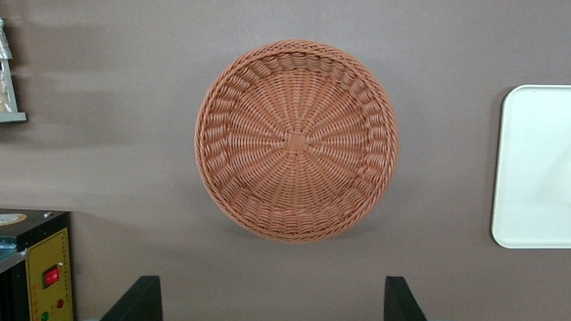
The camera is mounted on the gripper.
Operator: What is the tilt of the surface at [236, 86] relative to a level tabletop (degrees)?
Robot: 55
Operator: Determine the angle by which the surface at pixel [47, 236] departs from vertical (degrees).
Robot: 0
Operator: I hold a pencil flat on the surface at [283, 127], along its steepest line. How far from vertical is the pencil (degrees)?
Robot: 87
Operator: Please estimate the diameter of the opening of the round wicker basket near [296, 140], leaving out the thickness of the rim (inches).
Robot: 10.8
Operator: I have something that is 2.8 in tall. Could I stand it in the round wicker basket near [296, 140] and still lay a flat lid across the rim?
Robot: No
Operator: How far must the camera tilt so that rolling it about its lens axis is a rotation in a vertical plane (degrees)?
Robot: 81
